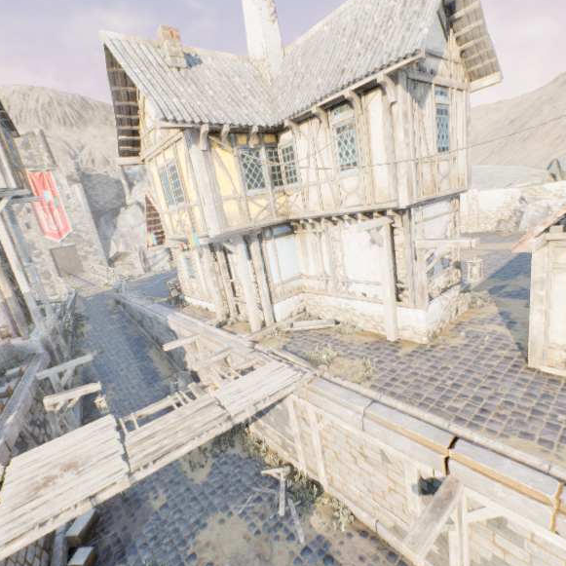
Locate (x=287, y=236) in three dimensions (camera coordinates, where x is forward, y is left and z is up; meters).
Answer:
(12.11, -0.21, 1.79)

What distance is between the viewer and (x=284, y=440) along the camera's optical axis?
9.79 m

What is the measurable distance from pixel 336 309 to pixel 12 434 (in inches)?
400

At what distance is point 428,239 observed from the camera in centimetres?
837

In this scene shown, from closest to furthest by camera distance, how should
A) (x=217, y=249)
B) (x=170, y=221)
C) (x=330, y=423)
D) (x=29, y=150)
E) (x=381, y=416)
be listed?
1. (x=381, y=416)
2. (x=330, y=423)
3. (x=170, y=221)
4. (x=217, y=249)
5. (x=29, y=150)

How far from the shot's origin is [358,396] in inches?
273

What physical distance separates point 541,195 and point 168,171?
23.5 meters

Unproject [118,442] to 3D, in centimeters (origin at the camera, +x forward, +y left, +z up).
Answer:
(679, 355, -347)

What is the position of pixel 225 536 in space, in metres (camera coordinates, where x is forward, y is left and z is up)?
(7.91, 1.46, -6.51)

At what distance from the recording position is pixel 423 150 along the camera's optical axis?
26.6ft

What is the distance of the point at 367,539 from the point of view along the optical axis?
716 cm

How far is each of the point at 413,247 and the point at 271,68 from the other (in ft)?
27.9

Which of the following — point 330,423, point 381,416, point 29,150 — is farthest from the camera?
point 29,150

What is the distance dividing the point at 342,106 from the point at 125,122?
745 cm

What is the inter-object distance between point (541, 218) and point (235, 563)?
25.2 meters

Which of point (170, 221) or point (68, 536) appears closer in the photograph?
point (68, 536)

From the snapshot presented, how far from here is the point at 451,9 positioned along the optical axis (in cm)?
840

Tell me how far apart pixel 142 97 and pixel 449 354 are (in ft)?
39.8

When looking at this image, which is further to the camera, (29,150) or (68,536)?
(29,150)

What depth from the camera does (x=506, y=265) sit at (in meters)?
14.7

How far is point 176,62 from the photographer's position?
9748 mm

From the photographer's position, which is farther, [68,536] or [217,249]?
[217,249]

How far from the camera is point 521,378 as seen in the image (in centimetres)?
670
